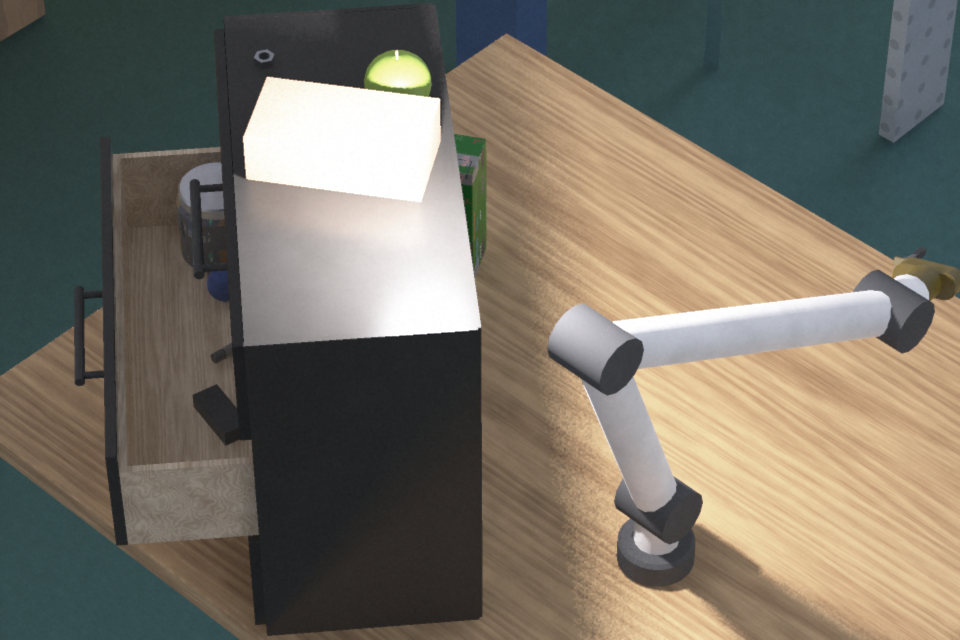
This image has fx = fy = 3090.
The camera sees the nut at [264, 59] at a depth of 3.27m.
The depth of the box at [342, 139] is 3.09m.
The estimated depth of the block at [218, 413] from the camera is 3.26m.
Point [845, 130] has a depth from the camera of 5.21m.
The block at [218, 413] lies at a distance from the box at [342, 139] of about 0.35m.
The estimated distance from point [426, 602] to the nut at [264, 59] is 0.60m.
